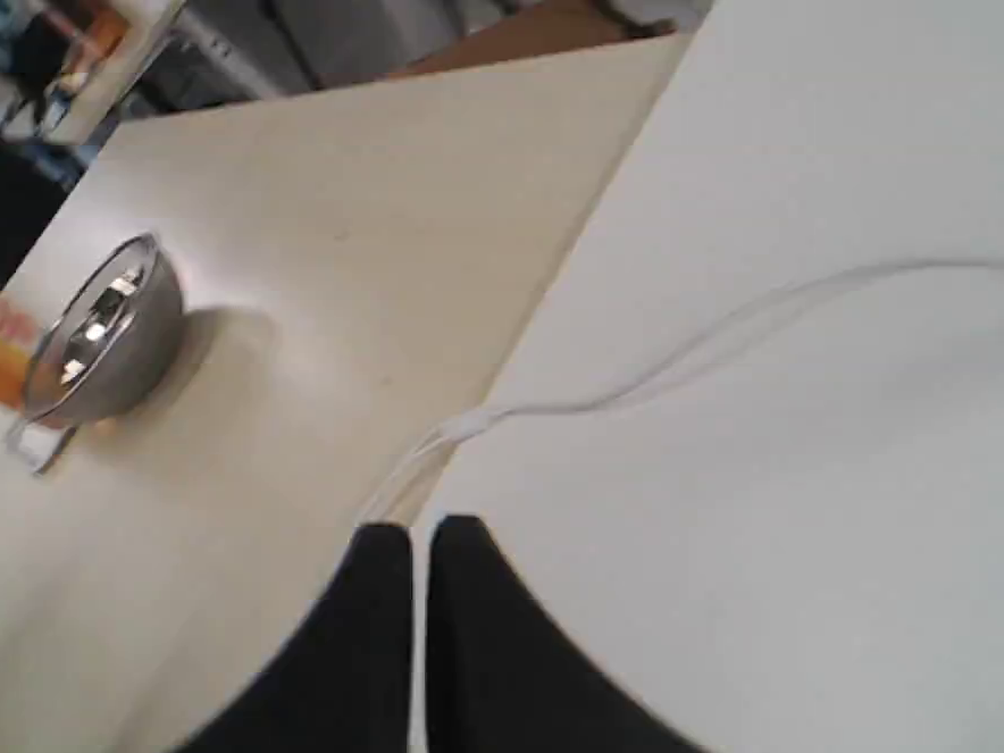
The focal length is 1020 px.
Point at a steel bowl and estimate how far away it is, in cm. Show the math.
Location: (106, 353)
Opposite edges: (52, 425), (172, 265)
Apparent size = sqrt((172 - 52)^2 + (425 - 265)^2) = 200 px
True size ≈ 20.3 cm
Distance from the camera = focal length * true size / apparent size = 1020 * 20.3 / 200 = 103.5 cm
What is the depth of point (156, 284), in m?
1.04
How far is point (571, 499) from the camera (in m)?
0.55
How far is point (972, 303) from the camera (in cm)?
44.4
